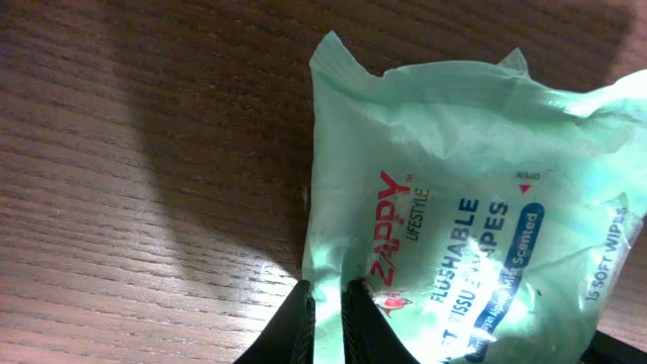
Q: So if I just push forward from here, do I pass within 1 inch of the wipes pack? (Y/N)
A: N
